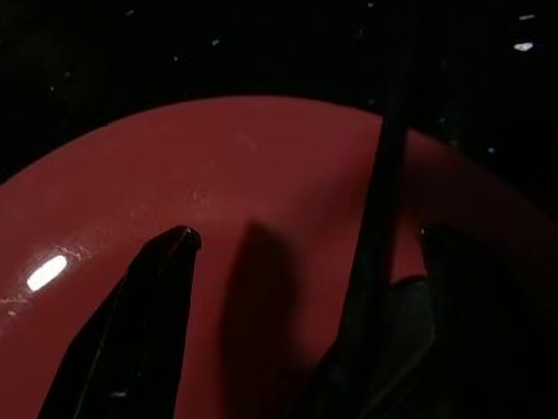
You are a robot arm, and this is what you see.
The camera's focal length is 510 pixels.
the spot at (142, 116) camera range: 0.15 meters
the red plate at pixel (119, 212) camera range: 0.15 meters
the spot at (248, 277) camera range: 0.13 meters
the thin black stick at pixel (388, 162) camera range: 0.12 meters
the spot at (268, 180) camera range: 0.14 meters
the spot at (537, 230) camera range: 0.10 meters
